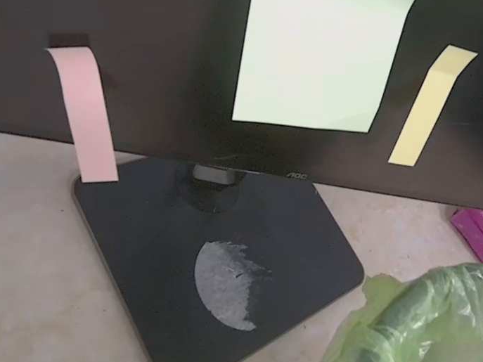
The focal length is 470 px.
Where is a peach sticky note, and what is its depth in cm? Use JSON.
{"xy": [78, 72], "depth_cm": 23.0}
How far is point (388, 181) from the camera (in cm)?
34.7
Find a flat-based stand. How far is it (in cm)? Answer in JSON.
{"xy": [228, 254], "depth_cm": 45.8}
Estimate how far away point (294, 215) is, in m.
0.519
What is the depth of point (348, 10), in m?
0.207
